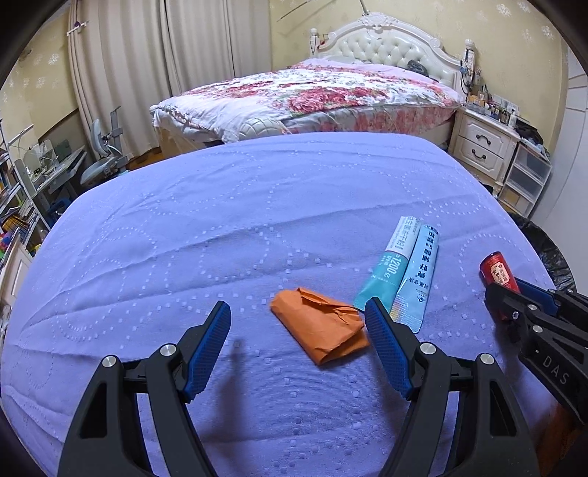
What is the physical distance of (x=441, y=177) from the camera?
231 mm

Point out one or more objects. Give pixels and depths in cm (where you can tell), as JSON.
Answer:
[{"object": "floral bed", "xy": [316, 95], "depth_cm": 53.8}, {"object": "crumpled orange wrapper", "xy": [321, 326], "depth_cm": 11.4}, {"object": "purple cloth", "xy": [221, 235], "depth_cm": 18.4}, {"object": "desk", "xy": [59, 170]}]

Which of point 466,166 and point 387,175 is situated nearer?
point 387,175

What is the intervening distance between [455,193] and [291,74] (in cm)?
156.8

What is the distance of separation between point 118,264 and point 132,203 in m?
0.116

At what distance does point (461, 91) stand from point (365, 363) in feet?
7.136

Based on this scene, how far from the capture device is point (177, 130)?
763mm

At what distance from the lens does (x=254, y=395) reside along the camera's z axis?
0.101 m

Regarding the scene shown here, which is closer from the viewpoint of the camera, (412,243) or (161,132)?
(412,243)

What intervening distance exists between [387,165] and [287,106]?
14.33 inches

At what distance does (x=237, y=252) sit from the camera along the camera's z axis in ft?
0.560

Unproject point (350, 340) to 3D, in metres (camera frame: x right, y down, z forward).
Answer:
(0.029, 0.050, 0.111)

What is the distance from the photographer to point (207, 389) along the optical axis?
0.102m

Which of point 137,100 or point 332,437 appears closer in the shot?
point 332,437

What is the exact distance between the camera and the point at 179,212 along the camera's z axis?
0.214 m

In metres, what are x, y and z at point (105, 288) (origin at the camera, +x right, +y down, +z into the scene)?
(-0.178, 0.039, 0.150)

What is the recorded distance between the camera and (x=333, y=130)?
1.808 ft

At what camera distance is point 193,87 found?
189.1cm
